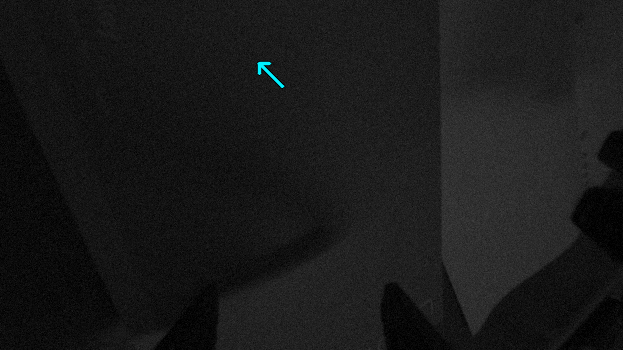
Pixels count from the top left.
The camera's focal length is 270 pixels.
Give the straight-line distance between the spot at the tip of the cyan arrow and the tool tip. About 7.8 cm straight-line.
